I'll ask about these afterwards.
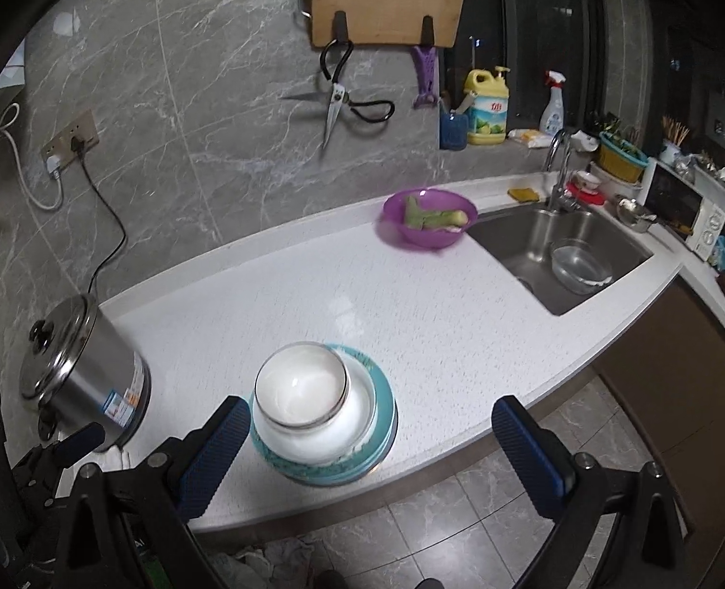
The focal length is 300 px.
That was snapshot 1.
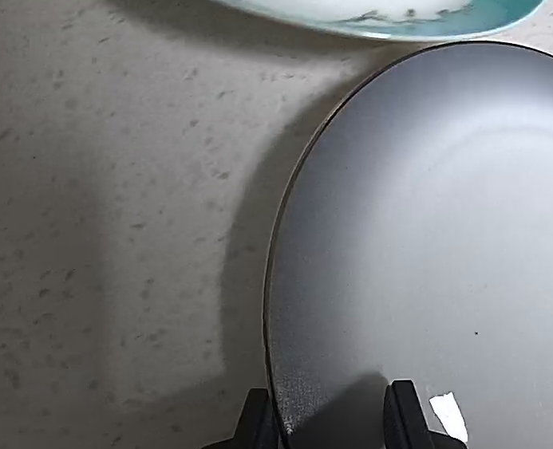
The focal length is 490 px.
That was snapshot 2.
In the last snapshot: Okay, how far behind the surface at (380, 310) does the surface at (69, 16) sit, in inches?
About 1.7 in.

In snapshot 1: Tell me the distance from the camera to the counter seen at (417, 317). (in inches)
20.2 in or so.

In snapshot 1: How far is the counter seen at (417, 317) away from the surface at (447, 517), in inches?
~35.8 in

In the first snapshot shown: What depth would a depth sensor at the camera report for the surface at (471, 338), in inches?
It's about 18.6 in away.

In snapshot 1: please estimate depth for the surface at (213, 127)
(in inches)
It's 18.7 in away.

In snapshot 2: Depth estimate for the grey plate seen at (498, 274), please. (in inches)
Looks like 5.5 in.

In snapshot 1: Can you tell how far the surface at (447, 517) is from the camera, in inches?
Roughly 33.9 in.

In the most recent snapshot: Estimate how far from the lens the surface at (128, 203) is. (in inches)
I'd estimate 5.9 in.

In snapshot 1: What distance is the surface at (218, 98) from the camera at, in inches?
17.3 in, roughly.

